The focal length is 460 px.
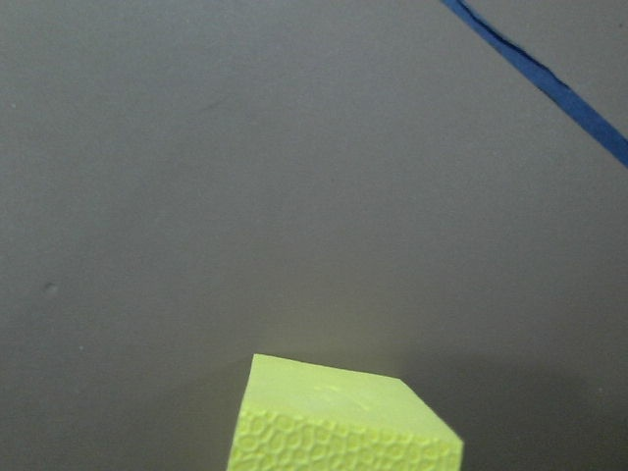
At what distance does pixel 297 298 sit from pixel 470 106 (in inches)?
4.15

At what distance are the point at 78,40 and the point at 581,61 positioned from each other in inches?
8.02

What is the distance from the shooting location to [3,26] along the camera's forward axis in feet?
0.568

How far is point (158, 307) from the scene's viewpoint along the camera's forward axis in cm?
17.4

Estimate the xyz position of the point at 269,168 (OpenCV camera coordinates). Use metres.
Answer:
(-0.018, -0.027, 0.179)

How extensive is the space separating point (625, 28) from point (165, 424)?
0.249 metres

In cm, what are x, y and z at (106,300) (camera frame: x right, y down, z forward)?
(-7.8, 2.4, 17.2)

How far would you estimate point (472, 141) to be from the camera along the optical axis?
0.187 m

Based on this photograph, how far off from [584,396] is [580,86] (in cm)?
12.9

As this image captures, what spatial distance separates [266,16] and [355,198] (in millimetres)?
81

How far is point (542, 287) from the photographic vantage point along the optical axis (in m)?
0.186

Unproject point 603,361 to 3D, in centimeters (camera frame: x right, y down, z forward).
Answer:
(11.9, 5.1, 18.7)

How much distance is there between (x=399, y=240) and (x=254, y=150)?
68mm

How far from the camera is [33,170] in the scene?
17.2 cm

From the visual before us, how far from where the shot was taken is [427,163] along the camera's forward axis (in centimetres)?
18.5

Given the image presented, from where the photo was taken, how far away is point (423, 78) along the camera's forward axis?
186mm

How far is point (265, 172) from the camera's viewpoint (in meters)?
0.179

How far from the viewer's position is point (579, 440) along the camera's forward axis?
18.4 cm
